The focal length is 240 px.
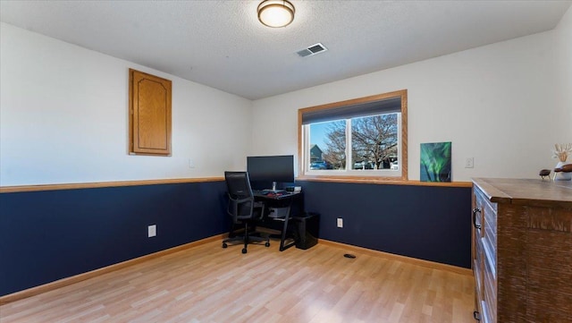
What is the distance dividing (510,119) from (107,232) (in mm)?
4210

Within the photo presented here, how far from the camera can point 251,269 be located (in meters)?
2.60

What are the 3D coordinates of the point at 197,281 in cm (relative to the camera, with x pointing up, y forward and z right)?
(-117, 234, -86)

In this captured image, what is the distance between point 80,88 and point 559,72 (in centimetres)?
439

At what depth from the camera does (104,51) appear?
2.53 meters

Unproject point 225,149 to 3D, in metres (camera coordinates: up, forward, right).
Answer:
(0.19, 3.94, -0.99)

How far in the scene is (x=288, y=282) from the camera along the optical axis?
2320 mm

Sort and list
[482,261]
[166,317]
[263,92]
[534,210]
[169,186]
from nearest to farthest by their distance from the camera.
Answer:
[534,210]
[482,261]
[166,317]
[169,186]
[263,92]

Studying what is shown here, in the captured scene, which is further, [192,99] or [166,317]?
[192,99]

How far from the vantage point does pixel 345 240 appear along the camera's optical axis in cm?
325

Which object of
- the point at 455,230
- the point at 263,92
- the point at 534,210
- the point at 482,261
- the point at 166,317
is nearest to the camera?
the point at 534,210

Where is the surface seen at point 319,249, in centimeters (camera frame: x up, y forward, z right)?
(-120, 328, 46)

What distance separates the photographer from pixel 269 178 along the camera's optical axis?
371 centimetres

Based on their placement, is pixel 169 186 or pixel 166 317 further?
pixel 169 186

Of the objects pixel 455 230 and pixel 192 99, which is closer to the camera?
pixel 455 230

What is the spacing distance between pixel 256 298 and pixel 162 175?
1970 mm

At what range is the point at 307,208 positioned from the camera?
3.63 m

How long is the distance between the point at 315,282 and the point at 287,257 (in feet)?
2.29

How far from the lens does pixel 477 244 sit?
1611mm

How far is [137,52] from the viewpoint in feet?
8.38

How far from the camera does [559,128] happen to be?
6.66 ft

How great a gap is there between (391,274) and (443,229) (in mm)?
741

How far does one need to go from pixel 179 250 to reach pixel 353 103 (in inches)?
120
